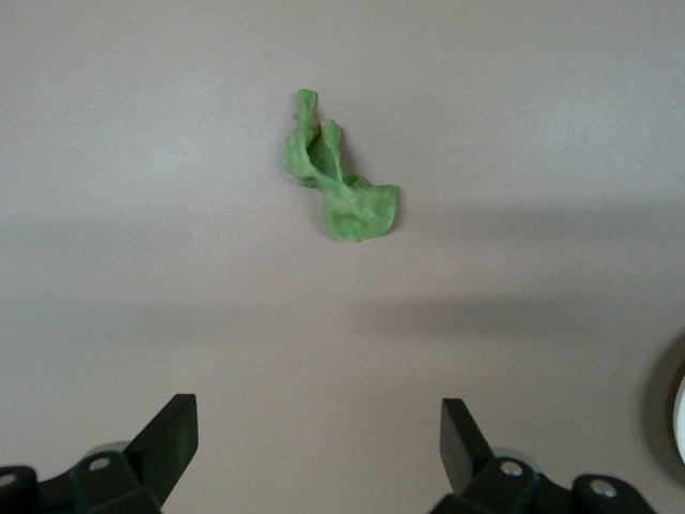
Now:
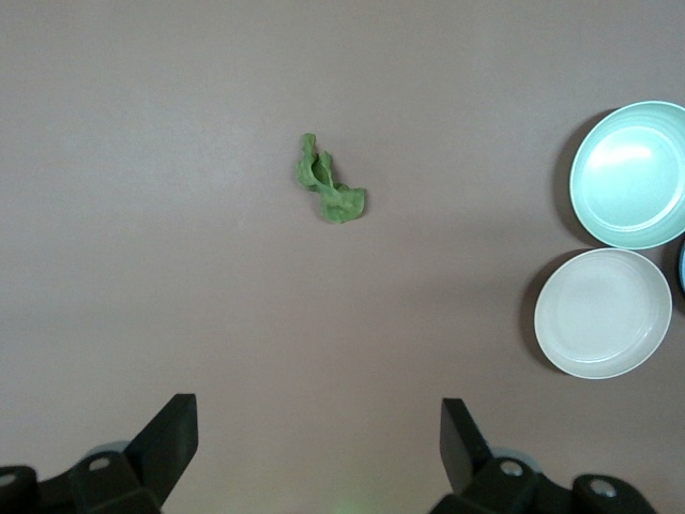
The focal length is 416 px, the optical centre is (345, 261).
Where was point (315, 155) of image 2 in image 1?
[315, 127]
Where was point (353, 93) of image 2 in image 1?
[384, 23]
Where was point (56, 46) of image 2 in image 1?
out of view
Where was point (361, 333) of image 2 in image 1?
[380, 414]
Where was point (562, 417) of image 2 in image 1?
out of view
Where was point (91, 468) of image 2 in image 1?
on the gripper
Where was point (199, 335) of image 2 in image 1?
[133, 402]
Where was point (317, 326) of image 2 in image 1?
[312, 399]
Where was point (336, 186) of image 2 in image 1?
[349, 181]
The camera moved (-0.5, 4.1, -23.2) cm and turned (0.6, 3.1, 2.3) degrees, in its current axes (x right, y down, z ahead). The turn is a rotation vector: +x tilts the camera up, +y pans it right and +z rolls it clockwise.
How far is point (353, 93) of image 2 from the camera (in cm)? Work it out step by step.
Same point in image 1: (384, 23)
Lens distortion: small
With the camera's turn undone = (384, 23) rotated by (-0.6, -3.1, -2.3) degrees = (352, 29)
Parallax in y = 29 − 93 = -64 px
Pixels from centre = 29 − 261 = -232 px
Depth = (focal length × move down − pixels from centre × move ahead) ÷ parallax = (416 × 4.1 − (-232) × (-23.2)) ÷ (-64) = (1705.6 − 5382.4) ÷ (-64) = -3676.8 ÷ (-64) = 57.5 cm
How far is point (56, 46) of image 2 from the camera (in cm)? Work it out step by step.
Same point in image 1: out of view, so can't triangulate
Depth ≈ 55.7 cm
